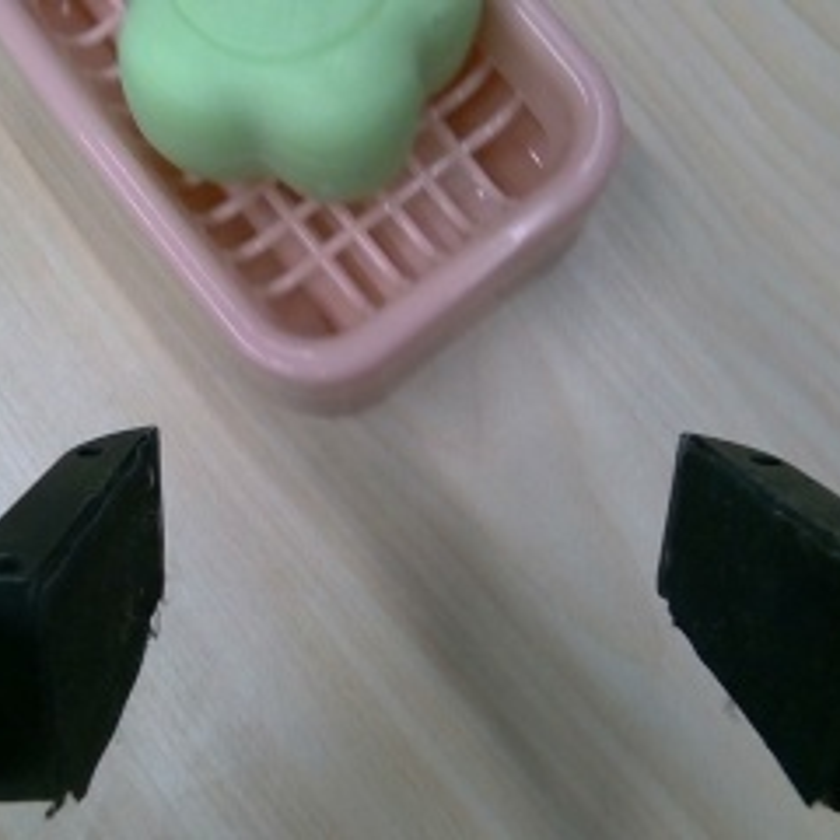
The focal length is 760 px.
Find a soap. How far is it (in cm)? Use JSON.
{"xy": [299, 82], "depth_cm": 12.0}
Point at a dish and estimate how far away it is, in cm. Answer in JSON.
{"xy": [551, 173], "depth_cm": 14.1}
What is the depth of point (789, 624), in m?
0.074
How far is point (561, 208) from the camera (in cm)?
13.6
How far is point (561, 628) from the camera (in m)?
0.160
